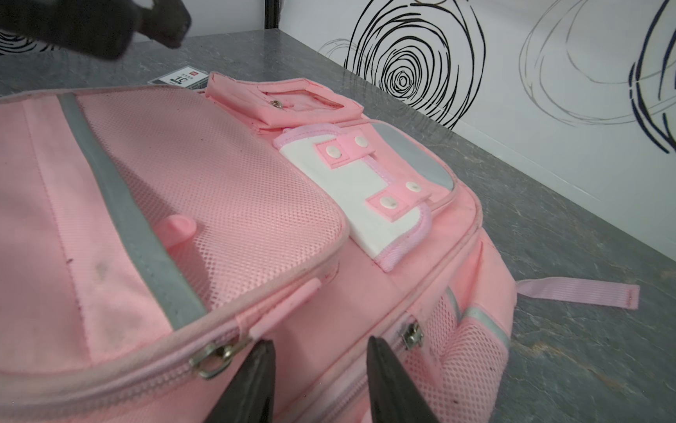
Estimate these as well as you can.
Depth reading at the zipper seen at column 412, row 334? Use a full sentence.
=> Looking through the camera, the zipper seen at column 412, row 334 is about 13.7 centimeters away.
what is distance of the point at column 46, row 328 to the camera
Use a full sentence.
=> Relative to the camera, the point at column 46, row 328 sits at a depth of 7.5 centimeters.
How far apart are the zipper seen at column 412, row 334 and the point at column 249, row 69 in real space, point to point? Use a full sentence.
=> The distance of the zipper seen at column 412, row 334 from the point at column 249, row 69 is about 54.1 centimeters.
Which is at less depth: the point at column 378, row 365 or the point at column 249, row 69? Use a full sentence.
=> The nearer to the camera, of the point at column 378, row 365 and the point at column 249, row 69, is the point at column 378, row 365.
